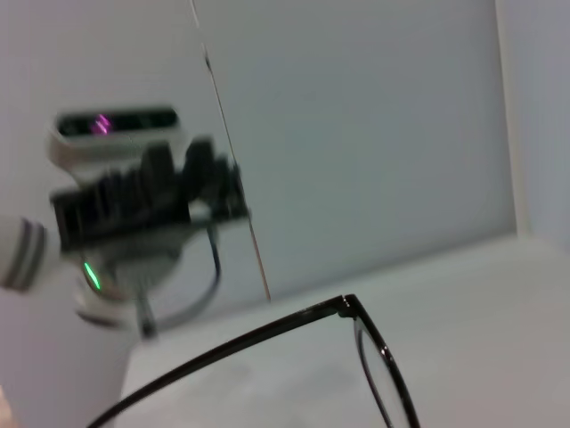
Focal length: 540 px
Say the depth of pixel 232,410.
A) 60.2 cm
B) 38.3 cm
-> A
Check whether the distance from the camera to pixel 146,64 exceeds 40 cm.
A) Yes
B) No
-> A
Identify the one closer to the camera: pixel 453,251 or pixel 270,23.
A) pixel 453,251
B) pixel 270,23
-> B
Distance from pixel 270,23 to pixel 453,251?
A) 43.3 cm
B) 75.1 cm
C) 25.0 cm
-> A
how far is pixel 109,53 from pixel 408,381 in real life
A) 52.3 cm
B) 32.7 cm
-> A
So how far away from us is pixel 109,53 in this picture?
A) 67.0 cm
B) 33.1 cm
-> A
